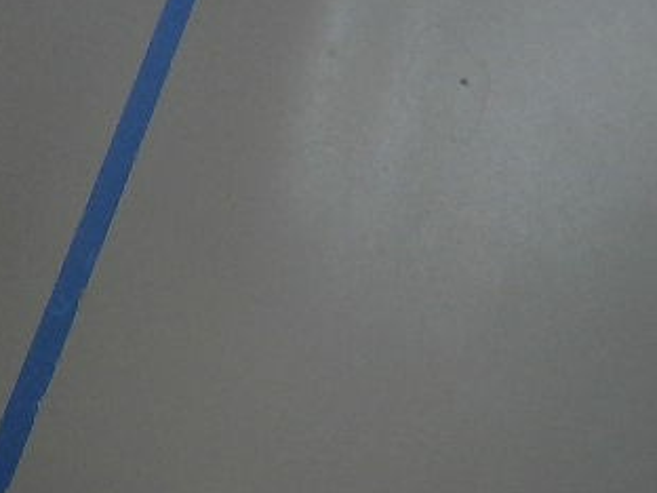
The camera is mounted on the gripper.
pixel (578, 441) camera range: 39 cm
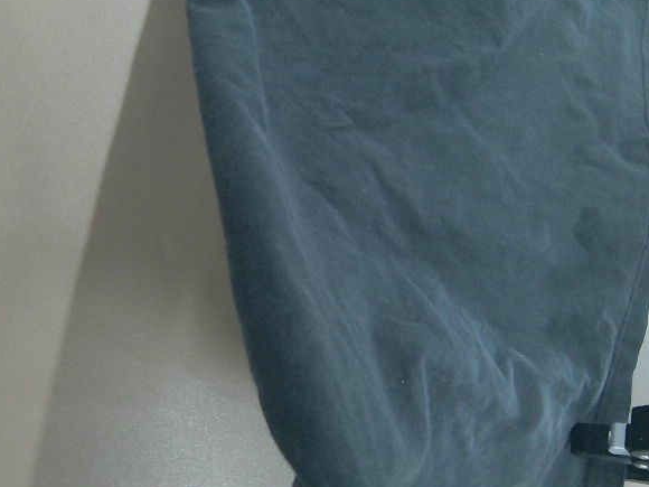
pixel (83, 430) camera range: 19 cm
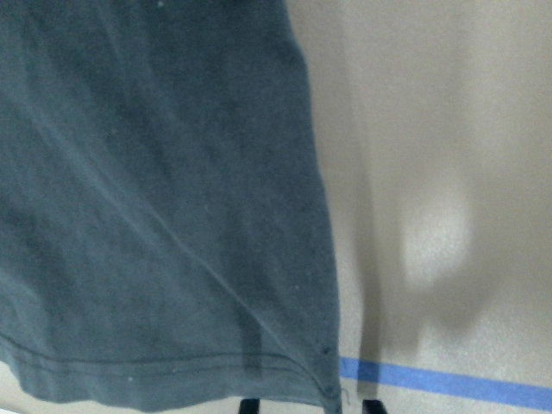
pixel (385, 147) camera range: 12 cm
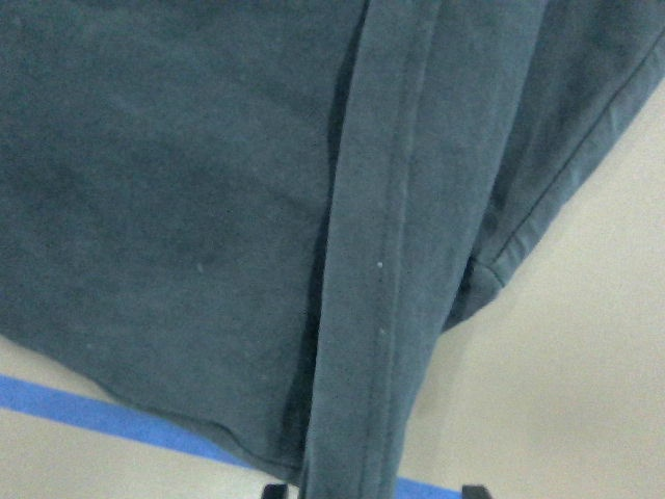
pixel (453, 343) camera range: 17 cm
